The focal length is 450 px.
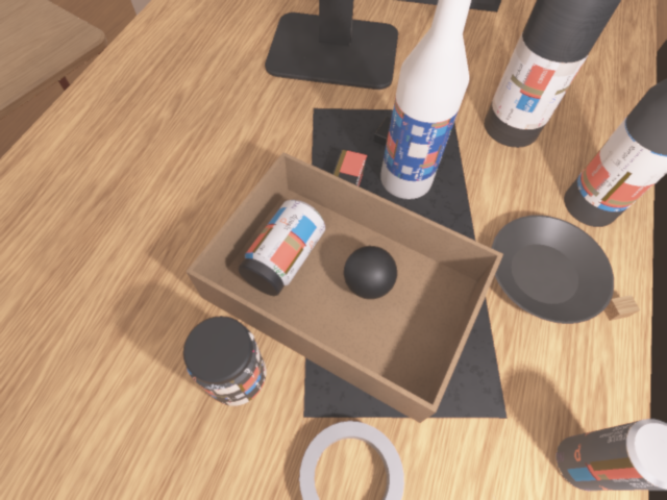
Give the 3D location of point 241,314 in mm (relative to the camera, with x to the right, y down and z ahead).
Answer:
(-107, 74, 518)

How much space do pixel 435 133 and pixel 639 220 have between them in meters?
0.35

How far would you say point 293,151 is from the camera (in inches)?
26.70

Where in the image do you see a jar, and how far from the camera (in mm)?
(281, 247), 522 mm

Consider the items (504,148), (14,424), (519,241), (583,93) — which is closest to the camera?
(14,424)

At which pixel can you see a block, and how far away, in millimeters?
(621,307), 544 millimeters

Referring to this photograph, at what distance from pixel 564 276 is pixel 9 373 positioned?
0.68 meters

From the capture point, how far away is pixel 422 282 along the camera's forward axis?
22.58 inches

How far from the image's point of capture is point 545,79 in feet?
1.91

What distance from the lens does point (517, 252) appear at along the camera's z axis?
0.60 metres

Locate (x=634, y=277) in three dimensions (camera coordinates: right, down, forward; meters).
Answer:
(0.398, 0.037, 0.590)

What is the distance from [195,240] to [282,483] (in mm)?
319

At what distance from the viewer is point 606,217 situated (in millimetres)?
604

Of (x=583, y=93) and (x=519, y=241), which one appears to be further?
(x=583, y=93)

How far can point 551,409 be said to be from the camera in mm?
505

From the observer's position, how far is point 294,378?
0.51 meters

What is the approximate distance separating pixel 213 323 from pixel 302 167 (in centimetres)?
24.3

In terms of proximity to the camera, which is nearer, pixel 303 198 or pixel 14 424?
pixel 14 424

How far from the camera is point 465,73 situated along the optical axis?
0.48 metres

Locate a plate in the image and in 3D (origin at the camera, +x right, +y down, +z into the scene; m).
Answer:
(553,269), at (0.291, 0.025, 0.588)
